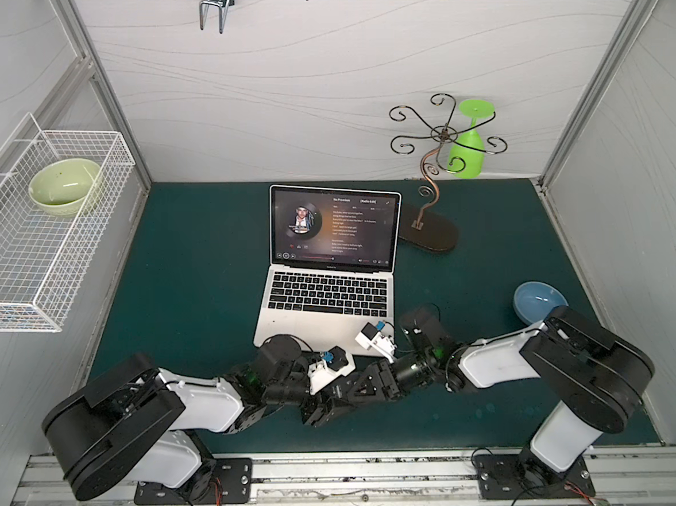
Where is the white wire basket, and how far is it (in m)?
(49, 206), 0.671 m
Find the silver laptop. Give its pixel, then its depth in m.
(332, 278), 1.019 m
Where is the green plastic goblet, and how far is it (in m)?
(466, 148), 0.861 m
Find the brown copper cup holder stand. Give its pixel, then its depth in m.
(447, 136), 0.887 m
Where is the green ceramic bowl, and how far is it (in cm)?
(60, 188), 74.8 cm
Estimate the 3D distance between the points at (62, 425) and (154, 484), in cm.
39.4
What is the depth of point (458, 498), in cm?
74.7
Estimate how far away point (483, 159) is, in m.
0.99
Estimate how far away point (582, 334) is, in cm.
51.5
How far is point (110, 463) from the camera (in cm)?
42.3
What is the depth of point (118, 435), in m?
0.44
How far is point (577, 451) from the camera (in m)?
0.58
